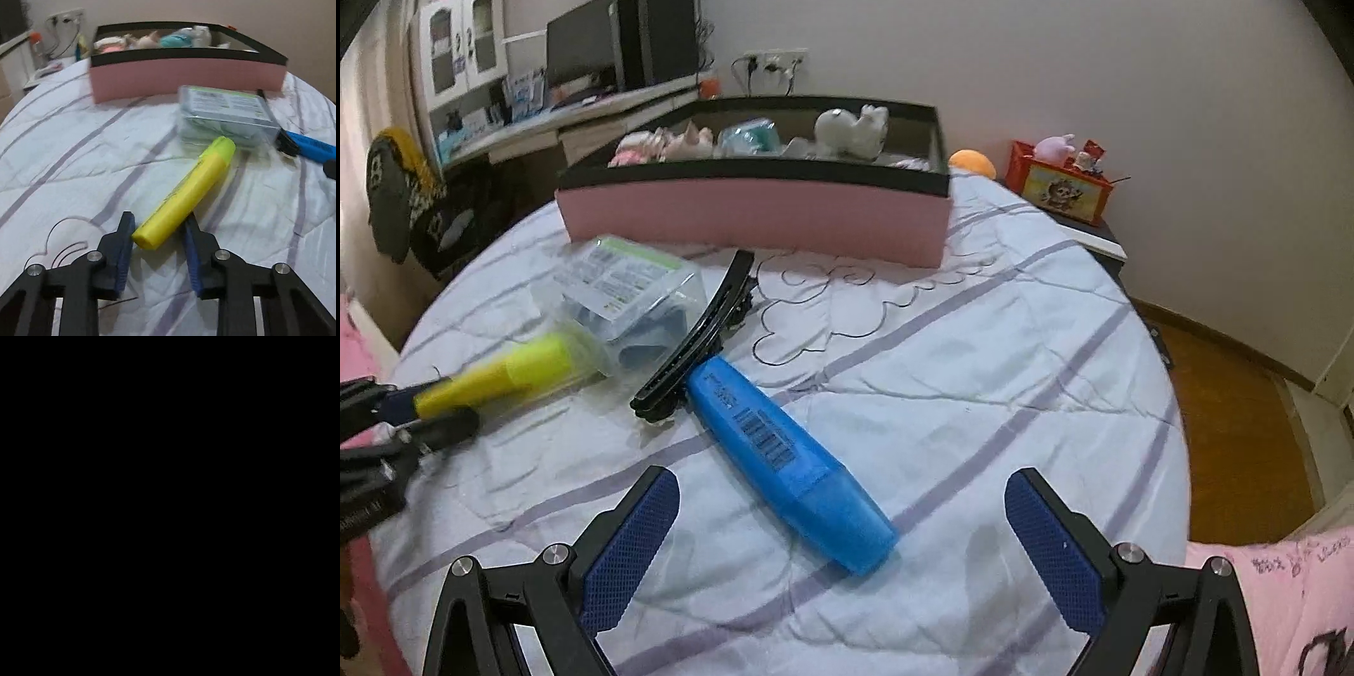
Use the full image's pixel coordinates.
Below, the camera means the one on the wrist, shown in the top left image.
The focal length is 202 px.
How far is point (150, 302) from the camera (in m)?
0.088
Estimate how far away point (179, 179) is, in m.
0.144
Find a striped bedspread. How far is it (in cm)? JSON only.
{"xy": [62, 153], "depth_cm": 16.0}
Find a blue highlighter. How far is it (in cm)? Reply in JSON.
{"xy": [314, 148], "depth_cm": 15.6}
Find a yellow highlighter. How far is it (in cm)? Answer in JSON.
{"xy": [187, 186], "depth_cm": 11.4}
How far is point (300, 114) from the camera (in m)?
0.215
